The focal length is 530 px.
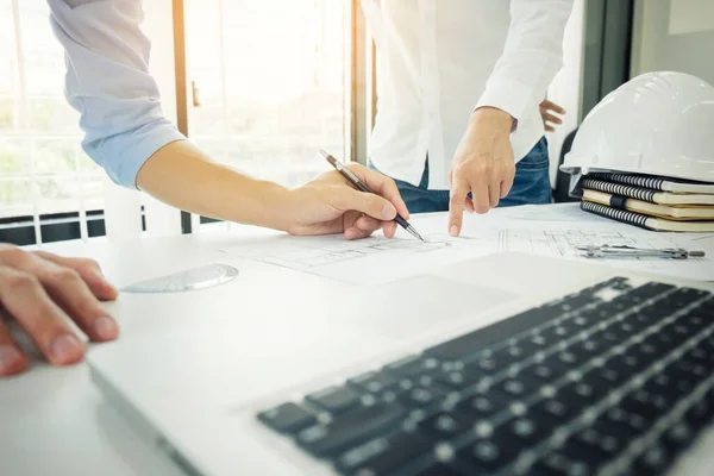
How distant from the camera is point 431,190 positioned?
122cm

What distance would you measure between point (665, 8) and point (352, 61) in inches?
46.4

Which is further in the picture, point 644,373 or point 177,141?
point 177,141

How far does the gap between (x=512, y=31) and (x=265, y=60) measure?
1.33 meters

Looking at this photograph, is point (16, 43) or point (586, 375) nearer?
point (586, 375)

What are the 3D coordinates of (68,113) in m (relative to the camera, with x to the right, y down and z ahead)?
(-0.99, -0.43, 1.82)

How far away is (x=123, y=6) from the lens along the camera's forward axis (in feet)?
2.49

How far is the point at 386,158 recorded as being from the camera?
128 cm

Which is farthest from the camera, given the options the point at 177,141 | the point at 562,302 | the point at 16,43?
the point at 16,43

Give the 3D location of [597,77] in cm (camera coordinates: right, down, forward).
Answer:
(98, -65, 216)

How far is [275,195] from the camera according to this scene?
765 mm

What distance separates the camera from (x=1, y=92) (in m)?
1.73

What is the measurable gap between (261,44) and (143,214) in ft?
2.64

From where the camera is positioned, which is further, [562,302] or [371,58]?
[371,58]

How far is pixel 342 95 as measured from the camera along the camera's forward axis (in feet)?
7.45

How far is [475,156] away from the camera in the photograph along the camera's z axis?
83cm

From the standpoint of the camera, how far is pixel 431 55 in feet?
3.79

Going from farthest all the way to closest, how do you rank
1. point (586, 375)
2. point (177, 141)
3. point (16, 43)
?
point (16, 43) → point (177, 141) → point (586, 375)

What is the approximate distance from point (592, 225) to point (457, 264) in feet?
1.41

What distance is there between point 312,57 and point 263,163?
1.61ft

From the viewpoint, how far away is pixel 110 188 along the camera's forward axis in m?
1.67

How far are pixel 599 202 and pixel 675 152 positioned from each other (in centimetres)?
16

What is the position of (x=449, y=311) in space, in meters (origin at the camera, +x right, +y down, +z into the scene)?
(0.07, 0.05, 0.39)
